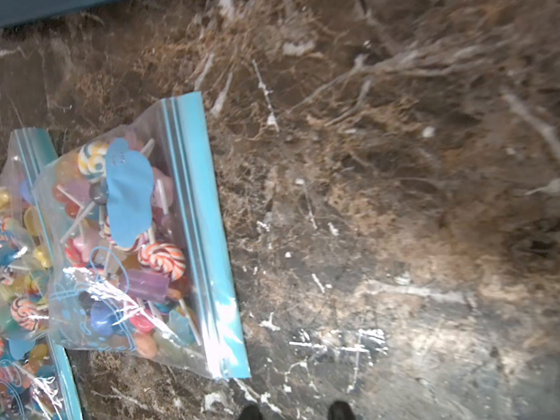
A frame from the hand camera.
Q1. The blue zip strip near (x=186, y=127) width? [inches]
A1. around 0.9 inches

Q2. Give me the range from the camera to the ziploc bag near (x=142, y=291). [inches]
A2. around 8.3 inches

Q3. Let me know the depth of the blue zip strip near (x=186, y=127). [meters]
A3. around 0.187 meters

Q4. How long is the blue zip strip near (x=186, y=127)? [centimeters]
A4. around 15.8 centimeters

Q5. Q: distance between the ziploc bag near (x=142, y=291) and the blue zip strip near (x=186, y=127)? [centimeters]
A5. around 9.9 centimeters

